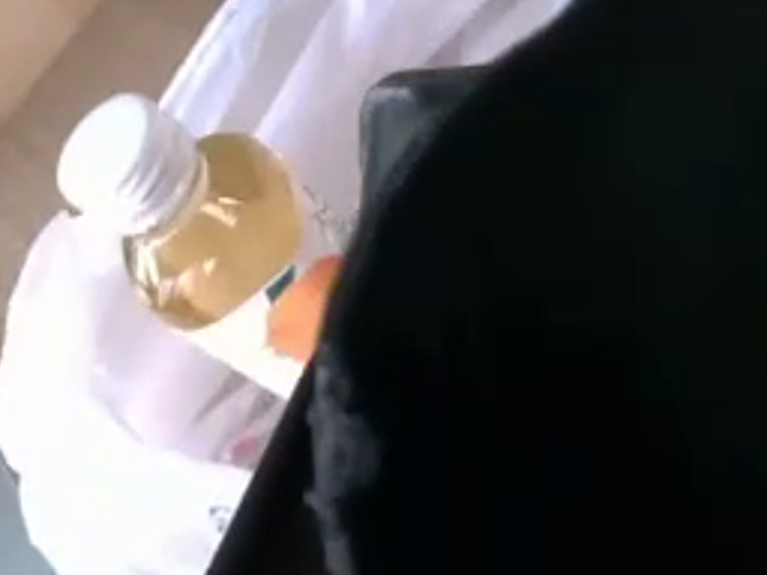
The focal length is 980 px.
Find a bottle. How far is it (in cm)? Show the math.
Position in the image: (217, 223)
Edges: (143, 299), (281, 161)
Apparent span = √((281 - 143)² + (299 - 161)²) = 195 px
True span ≈ 6.5 cm
Distance from the camera = focal length · true span / apparent span = 980 · 6.5 / 195 = 32.7 cm
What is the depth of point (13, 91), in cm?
70.8
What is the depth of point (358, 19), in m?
0.45
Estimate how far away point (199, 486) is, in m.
0.35
